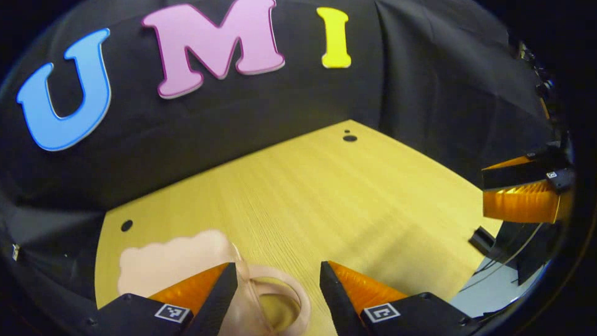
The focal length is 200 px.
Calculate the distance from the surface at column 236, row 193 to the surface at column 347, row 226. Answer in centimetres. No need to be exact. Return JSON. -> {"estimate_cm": 28}
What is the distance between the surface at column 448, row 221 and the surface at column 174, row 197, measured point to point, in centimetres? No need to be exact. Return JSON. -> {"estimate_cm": 70}
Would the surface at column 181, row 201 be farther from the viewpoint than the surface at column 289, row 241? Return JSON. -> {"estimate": true}
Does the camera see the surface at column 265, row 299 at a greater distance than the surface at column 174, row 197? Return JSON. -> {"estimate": false}
